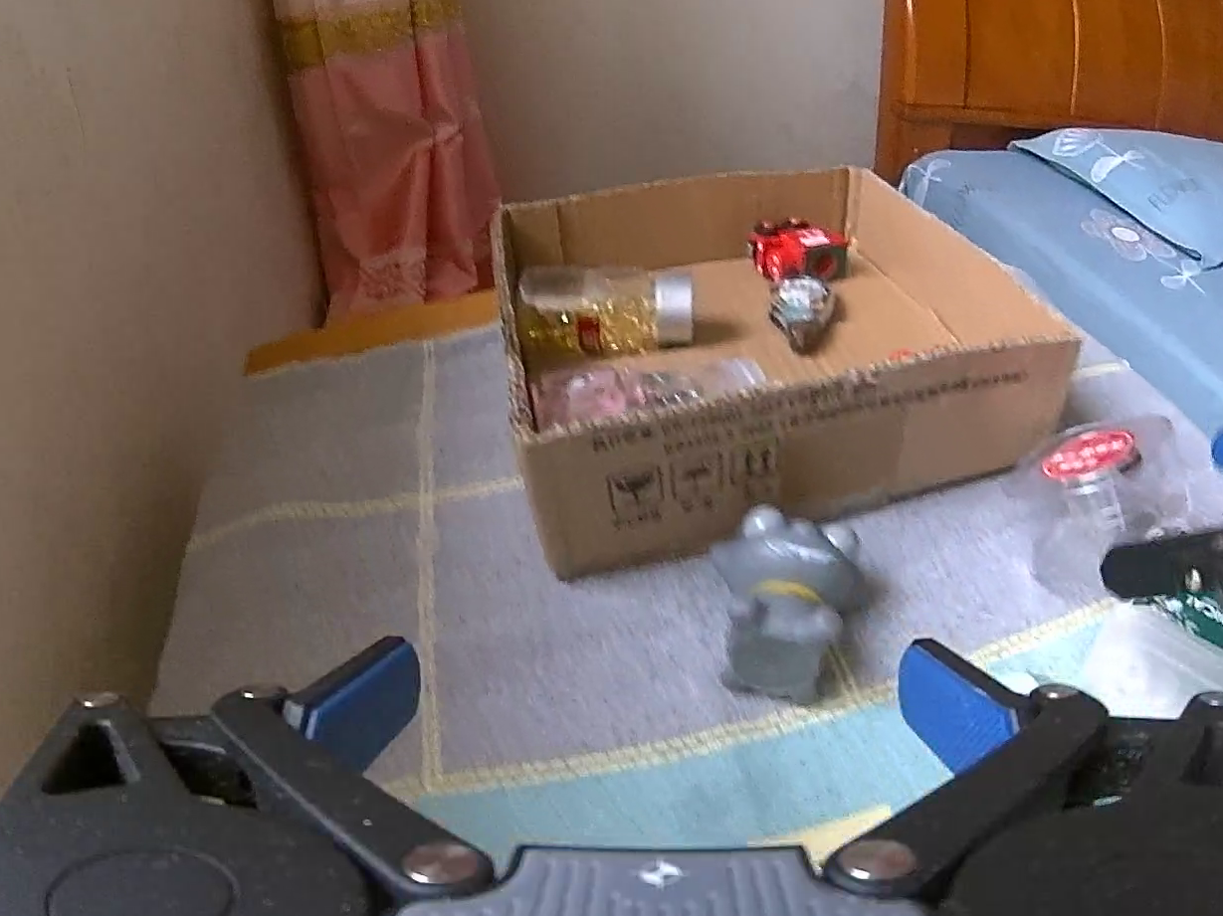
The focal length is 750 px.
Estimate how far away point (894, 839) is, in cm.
6.2
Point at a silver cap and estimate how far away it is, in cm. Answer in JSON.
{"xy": [676, 292], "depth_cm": 37.8}
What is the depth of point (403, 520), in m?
0.333
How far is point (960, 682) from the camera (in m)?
0.110
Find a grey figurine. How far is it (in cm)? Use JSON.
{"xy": [792, 575], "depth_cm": 25.8}
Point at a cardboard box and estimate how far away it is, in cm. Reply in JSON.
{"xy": [941, 373], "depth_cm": 28.4}
